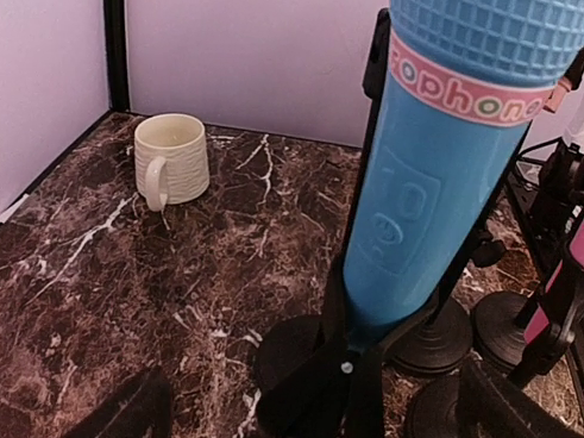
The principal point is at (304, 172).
1. from the fingertips to the cream mug, what's the x, y, z offset in m? axes are x right, y up, z forward.
-0.163, 0.069, 0.378
2. Where in 3D space is the blue microphone, relative to the camera? Use the camera axes x right, y up, z forward and give the answer in m.
0.032, 0.012, 0.080
